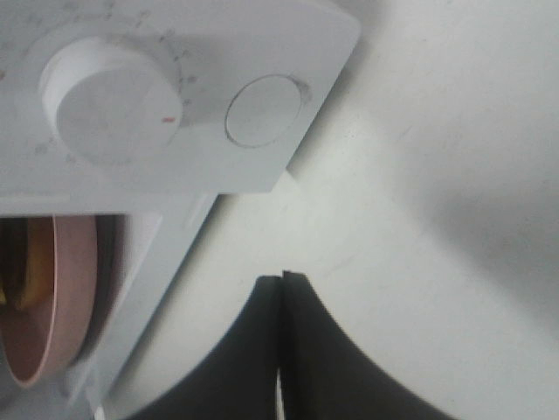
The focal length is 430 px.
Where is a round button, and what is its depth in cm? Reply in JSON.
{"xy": [264, 110], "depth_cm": 18.0}
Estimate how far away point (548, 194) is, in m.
0.144
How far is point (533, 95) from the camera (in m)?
0.148
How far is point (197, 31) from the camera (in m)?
0.140
